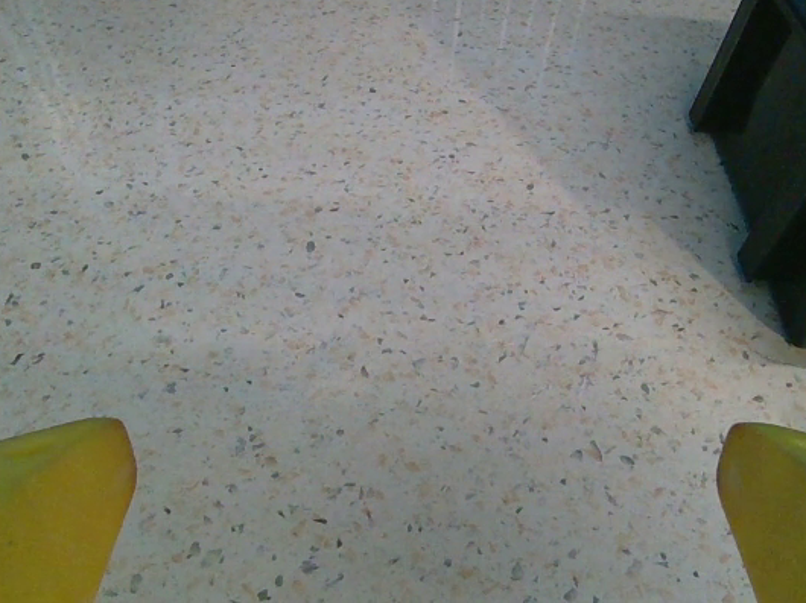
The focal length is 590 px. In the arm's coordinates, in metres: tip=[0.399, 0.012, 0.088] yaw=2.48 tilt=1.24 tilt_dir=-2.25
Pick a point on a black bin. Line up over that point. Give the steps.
Black bin: pixel (799, 102)
Where the gripper would land: (405, 586)
Offset right in the picture ≈ 0.127 m
Offset up in the picture ≈ 0.132 m
Picture right, in the arm's axes = (cos(yaw), sin(yaw)) = (cos(2.48), sin(2.48)) = (-0.789, 0.614)
Picture up, in the arm's axes = (-sin(yaw), cos(yaw)) = (-0.614, -0.789)
Move = offset right * picture right + offset up * picture up = 0.127 * (-0.789, 0.614) + 0.132 * (-0.614, -0.789) = (-0.181, -0.026) m
New position = tip + move = (0.399, 0.012) + (-0.181, -0.026) = (0.218, -0.014) m
Length of the move = sqrt((-0.181)^2 + (-0.026)^2) = 0.183 m
Lined up already (within 0.02 m)? 0.183 >= 0.02, so no
